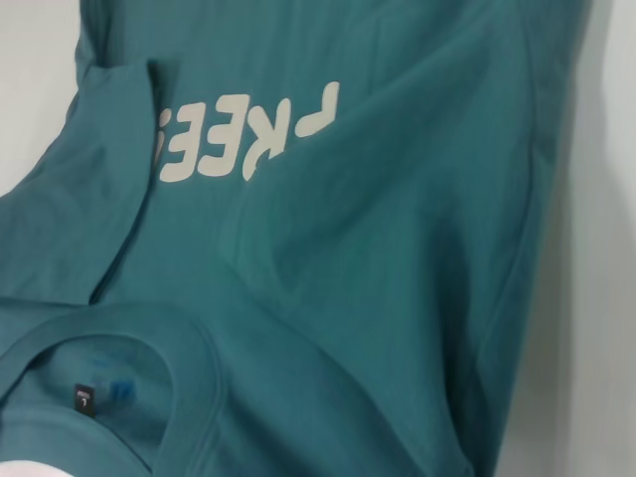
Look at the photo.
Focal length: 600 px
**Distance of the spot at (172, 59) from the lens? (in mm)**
421 millimeters

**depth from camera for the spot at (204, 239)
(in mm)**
351 millimeters

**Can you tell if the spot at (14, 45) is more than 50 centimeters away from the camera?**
yes

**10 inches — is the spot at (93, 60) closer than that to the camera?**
no

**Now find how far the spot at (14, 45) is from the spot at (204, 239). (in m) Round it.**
0.46 meters

